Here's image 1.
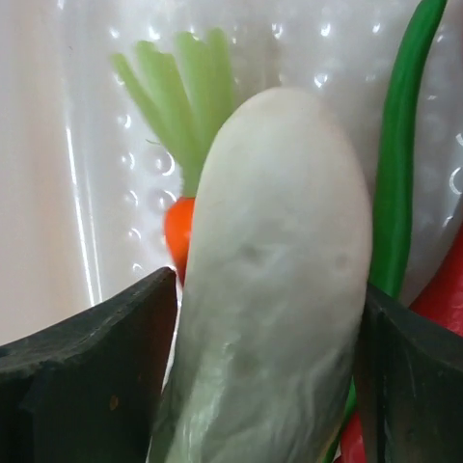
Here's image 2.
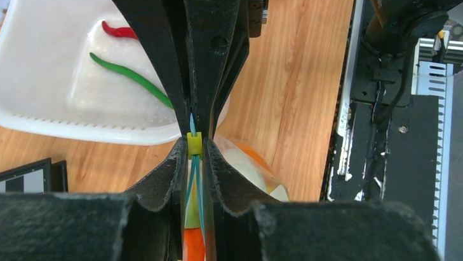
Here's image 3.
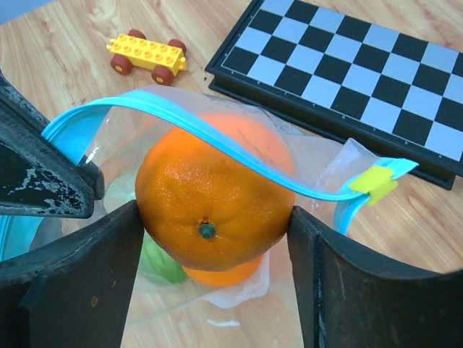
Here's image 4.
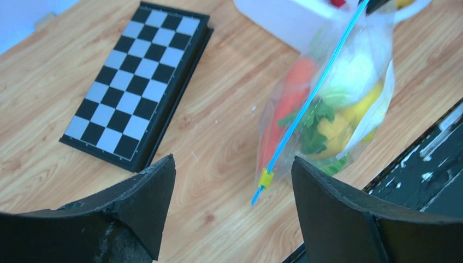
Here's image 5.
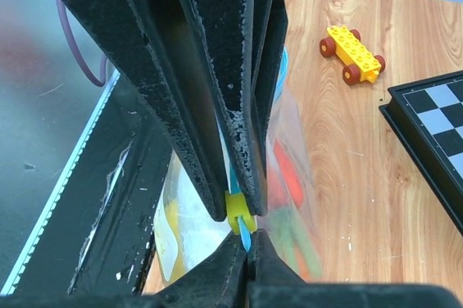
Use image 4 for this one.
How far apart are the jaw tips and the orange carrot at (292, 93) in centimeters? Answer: 13.7
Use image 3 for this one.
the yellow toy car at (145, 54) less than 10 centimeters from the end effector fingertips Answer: No.
